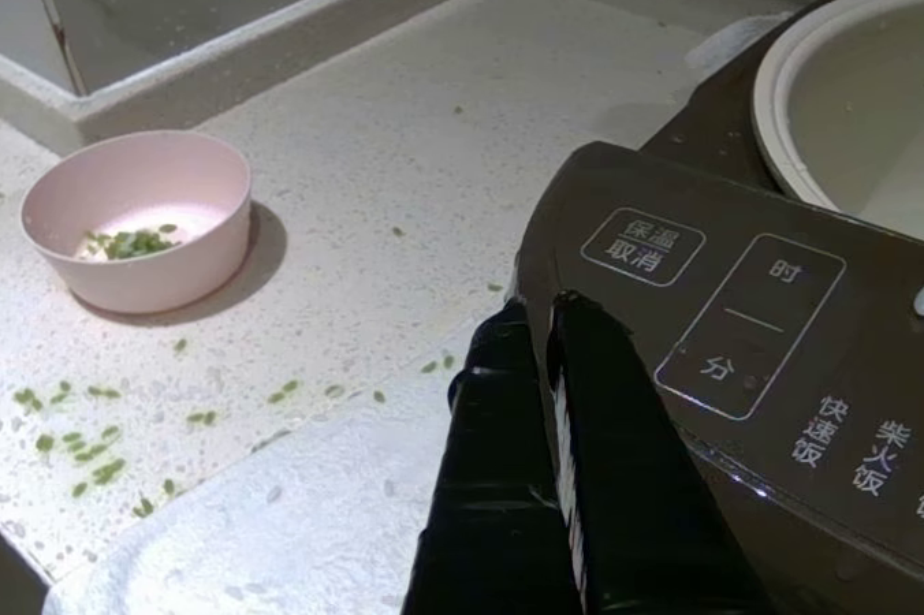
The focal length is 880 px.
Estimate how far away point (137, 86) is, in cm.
54.8
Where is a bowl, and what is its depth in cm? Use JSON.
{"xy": [149, 181], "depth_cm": 50.5}
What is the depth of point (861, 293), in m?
0.169
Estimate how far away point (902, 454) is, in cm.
14.6
